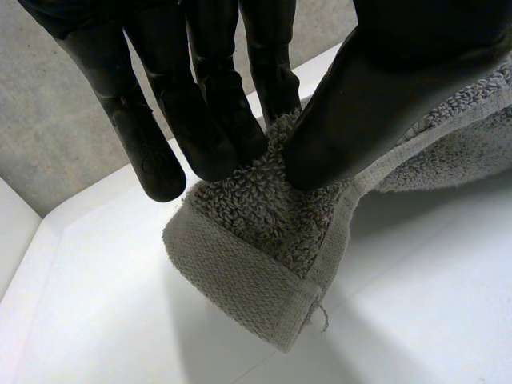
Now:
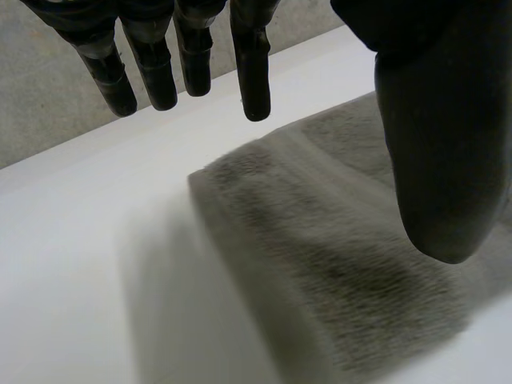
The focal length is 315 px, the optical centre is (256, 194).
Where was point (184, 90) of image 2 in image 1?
hidden
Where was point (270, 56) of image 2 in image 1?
[313, 59]
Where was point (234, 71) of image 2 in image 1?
hidden
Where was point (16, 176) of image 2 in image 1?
[97, 194]
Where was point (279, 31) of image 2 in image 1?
[320, 34]
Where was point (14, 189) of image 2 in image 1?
[98, 205]
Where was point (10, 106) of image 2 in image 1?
[88, 133]
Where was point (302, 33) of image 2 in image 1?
[342, 32]
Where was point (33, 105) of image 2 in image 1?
[105, 130]
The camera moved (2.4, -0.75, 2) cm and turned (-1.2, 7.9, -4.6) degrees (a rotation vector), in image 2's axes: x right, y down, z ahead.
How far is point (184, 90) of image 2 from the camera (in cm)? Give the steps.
In image 1: hidden, so can't triangulate
Depth ≈ 62.0 cm
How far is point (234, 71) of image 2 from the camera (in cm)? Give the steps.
In image 1: hidden, so can't triangulate
Depth ≈ 63.8 cm
